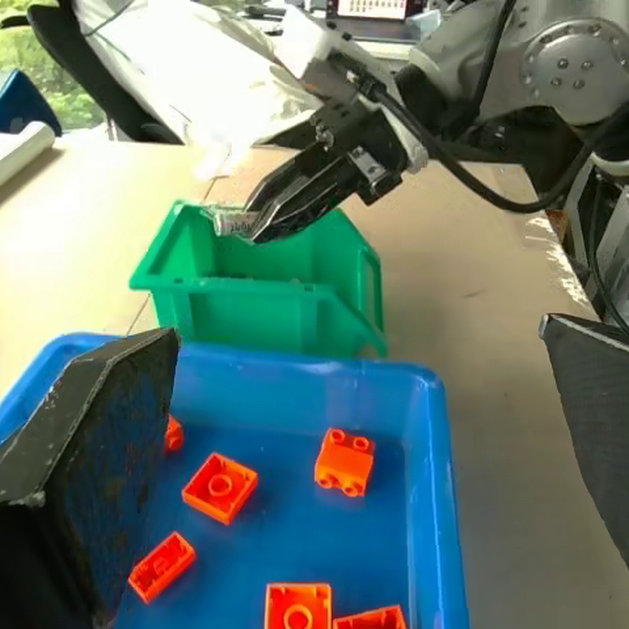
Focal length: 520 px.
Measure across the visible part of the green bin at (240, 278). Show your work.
Real span ~ 18.2 cm
Edges: (134, 273), (380, 285)
Span in pixels = sqrt((380 - 134)**2 + (285 - 273)**2) = 246 px
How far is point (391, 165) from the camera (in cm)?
28.8
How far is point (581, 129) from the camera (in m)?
0.314
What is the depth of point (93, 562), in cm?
6.4
